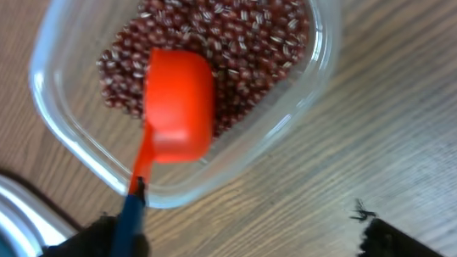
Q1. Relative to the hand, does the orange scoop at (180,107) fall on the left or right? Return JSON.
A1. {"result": "left"}

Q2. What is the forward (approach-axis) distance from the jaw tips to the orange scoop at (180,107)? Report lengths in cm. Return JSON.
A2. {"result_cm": 5.9}

